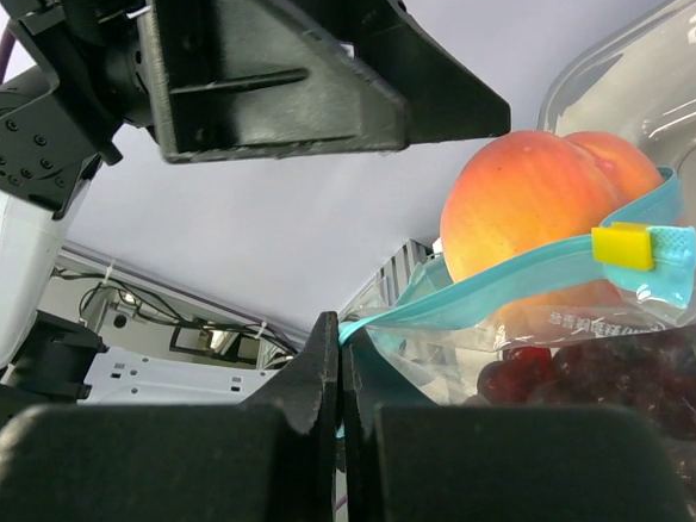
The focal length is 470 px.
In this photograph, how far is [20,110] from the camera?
0.746 ft

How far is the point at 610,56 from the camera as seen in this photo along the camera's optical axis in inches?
14.77

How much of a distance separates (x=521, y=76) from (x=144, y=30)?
0.493 meters

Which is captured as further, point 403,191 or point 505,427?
point 403,191

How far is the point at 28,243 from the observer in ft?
0.898

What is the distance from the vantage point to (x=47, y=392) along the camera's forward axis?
372 mm

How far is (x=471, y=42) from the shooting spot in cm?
51.5

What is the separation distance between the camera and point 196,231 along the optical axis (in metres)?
0.703

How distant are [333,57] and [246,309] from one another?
28.68 inches

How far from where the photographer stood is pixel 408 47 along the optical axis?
21.0cm

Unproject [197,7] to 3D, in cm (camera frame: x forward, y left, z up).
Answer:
(15.6, 5.1, 8.6)

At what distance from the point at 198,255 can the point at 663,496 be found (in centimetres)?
75.1

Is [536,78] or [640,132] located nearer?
[640,132]

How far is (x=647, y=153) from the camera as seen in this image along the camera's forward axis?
1.311ft

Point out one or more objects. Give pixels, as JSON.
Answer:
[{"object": "blue-teal zipper", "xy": [520, 283]}, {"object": "yellow slider", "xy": [623, 247]}]

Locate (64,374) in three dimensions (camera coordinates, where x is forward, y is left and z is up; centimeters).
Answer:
(38.5, 23.7, -9.5)

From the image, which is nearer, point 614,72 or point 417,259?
point 614,72

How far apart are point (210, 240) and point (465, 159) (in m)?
0.393
